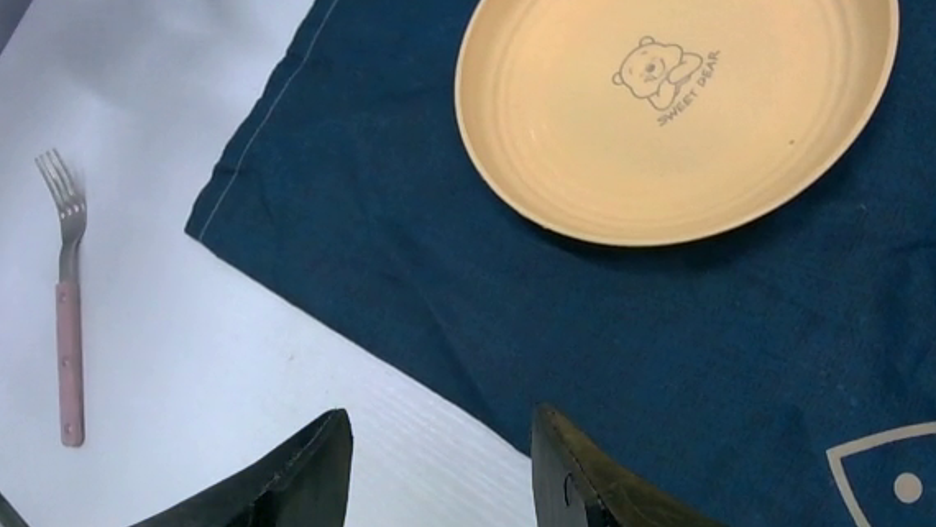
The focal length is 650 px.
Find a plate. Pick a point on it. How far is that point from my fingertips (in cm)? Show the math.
Where the fingertips would meet: at (440, 421), depth ≈ 14.9 cm
Plate: at (659, 87), depth ≈ 31.9 cm
Ahead = object depth - fingertip depth = 31.9 - 14.9 = 17.0 cm
Right of the fingertips ≈ 10.2 cm
Down from the fingertips ≈ -14.3 cm
Distance = √(ahead² + right² + down²) = √(17.0² + 10.2² + (-14.3)²) = 24.4 cm
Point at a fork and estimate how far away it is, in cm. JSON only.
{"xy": [68, 192], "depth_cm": 47.4}
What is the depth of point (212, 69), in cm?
44.9
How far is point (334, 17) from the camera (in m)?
0.413
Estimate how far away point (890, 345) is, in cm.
25.9
